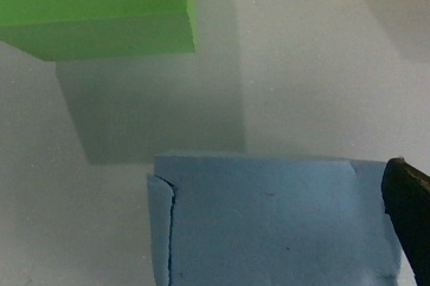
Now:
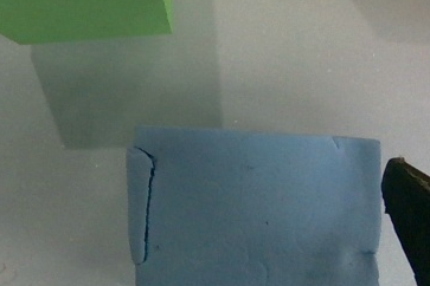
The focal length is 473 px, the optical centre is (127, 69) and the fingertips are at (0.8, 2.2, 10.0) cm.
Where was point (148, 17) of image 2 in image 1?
[174, 39]
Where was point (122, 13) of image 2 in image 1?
[149, 36]
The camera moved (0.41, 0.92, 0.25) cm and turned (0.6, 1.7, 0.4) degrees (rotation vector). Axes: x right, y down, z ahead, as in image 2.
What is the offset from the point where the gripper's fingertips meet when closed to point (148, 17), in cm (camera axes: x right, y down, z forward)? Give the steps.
Same point in image 1: (174, 39)
Lens distortion: small
With the camera's turn undone = (174, 39) rotated by (-0.6, -1.7, -0.4) degrees = (160, 44)
Shift in y = 44 − 17 = 27 px
Pixels from centre = 44 − 69 = -25 px
Depth = (focal length × move down − pixels from centre × move ahead) ÷ shift = (473 × 0.92 − (-25) × 0.25) ÷ 27 = (435.16 − (-6.25)) ÷ 27 = 441.41 ÷ 27 = 16.3 cm
Right of the camera = (x − centre x) × depth ÷ focal length = (148 − 127) × 16.3 ÷ 473 = 0.7 cm
Down from the camera = (y − centre y) × depth ÷ focal length = (17 − 69) × 16.3 ÷ 473 = -1.8 cm
Offset = (right, down, depth) − fingertips = (0.7, -1.8, 16.3) − (0.8, 2.2, 10.0) = (-0.1, -4.0, 6.3) cm
Between the fingers? no
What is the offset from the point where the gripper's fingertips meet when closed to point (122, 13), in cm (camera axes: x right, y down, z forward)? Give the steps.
Same point in image 1: (149, 36)
Lens distortion: small
With the camera's turn undone = (149, 36) rotated by (-0.6, -1.7, -0.4) degrees = (135, 41)
Shift in y = 41 − 13 = 28 px
Pixels from centre = 41 − 69 = -28 px
Depth = (focal length × move down − pixels from centre × move ahead) ÷ shift = (473 × 0.92 − (-28) × 0.25) ÷ 28 = (435.16 − (-7)) ÷ 28 = 442.16 ÷ 28 = 15.8 cm
Right of the camera = (x − centre x) × depth ÷ focal length = (122 − 127) × 15.8 ÷ 473 = -0.2 cm
Down from the camera = (y − centre y) × depth ÷ focal length = (13 − 69) × 15.8 ÷ 473 = -1.9 cm
Offset = (right, down, depth) − fingertips = (-0.2, -1.9, 15.8) − (0.8, 2.2, 10.0) = (-1.0, -4.1, 5.8) cm
Between the fingers? no
